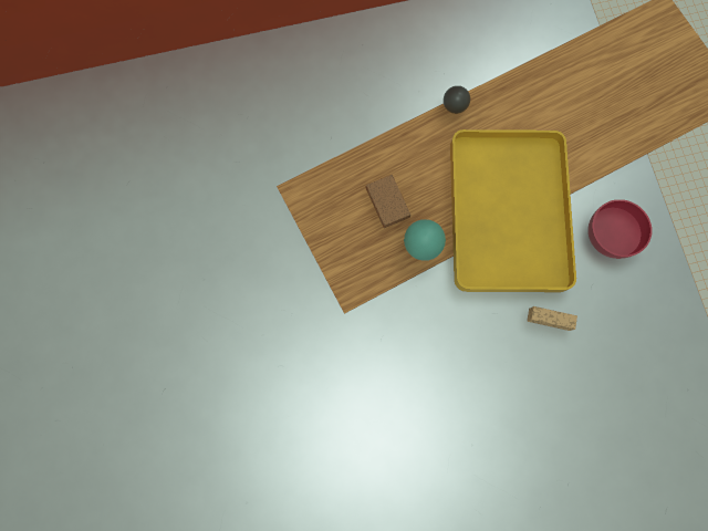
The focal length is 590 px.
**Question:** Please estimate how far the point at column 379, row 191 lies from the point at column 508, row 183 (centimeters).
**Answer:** approximately 19 centimeters

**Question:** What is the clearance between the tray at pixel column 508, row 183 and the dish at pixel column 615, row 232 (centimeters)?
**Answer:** approximately 3 centimeters

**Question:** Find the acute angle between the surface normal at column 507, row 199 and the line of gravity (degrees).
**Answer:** approximately 0°

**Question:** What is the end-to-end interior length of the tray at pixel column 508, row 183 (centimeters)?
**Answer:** approximately 23 centimeters

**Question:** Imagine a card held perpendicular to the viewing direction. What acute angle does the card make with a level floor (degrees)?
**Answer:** approximately 12°

